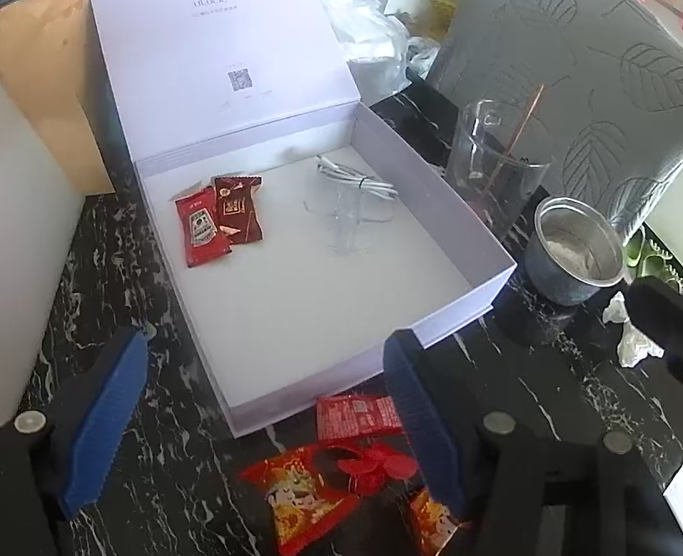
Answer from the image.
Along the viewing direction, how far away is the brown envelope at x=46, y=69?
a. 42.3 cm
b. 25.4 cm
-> b
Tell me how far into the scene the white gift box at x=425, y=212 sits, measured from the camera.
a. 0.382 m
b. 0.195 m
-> a
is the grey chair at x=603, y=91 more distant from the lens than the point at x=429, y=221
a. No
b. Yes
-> b
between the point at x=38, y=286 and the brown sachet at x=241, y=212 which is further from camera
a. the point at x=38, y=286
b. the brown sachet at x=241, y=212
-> b
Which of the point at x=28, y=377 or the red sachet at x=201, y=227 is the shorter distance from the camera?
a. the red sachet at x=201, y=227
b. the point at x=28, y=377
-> b
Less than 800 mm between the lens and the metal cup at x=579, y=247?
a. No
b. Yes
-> b
